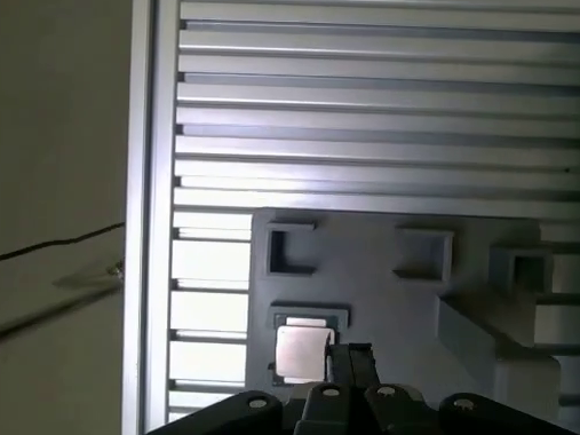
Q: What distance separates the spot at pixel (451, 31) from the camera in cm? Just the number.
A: 33.5
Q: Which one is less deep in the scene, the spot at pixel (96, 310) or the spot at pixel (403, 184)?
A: spot at pixel (403, 184)
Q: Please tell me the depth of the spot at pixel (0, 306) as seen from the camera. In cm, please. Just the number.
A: 124.6
